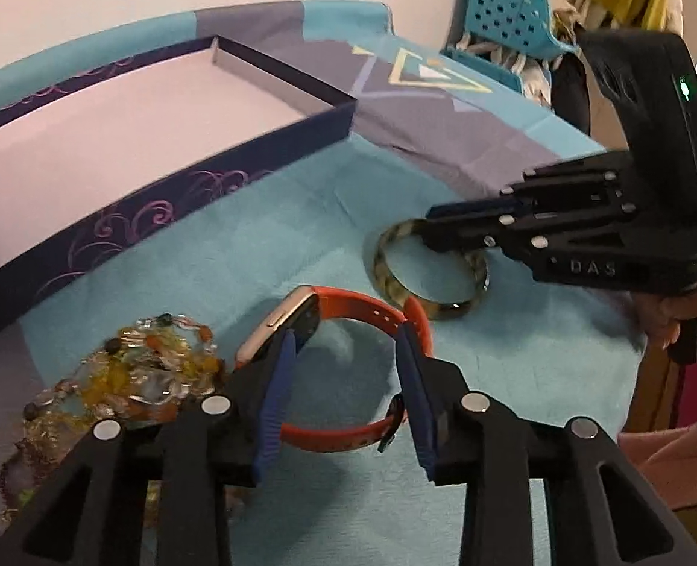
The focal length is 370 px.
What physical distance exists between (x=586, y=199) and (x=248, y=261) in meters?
0.179

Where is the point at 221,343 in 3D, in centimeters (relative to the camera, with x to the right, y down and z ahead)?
(-5.1, 2.6, 14.4)

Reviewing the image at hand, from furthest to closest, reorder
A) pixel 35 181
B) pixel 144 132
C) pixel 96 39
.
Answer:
1. pixel 96 39
2. pixel 144 132
3. pixel 35 181

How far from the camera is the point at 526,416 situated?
14.5cm

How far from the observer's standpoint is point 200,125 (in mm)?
234

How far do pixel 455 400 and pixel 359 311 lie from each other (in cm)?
7.8

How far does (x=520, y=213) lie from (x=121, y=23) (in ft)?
1.357

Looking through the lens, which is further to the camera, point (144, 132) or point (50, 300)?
point (144, 132)

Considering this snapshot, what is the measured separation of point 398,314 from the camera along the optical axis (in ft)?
0.494

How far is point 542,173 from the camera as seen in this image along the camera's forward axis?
189 mm

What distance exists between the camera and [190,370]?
0.123 m

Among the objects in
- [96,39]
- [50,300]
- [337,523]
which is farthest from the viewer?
[96,39]

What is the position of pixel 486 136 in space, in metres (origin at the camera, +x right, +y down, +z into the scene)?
(0.125, -0.129, 0.299)

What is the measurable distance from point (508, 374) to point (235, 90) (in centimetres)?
29.2

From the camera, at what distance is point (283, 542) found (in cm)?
10.2

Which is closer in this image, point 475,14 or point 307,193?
point 307,193

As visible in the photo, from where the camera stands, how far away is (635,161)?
0.442 feet

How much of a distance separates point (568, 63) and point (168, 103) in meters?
1.259

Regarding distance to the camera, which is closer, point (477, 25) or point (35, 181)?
point (35, 181)

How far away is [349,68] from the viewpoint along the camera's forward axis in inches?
13.67

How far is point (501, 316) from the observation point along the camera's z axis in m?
0.179

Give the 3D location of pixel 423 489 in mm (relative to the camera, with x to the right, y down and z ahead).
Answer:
(28, 78, 122)

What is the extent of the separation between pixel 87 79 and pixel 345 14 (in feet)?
1.356
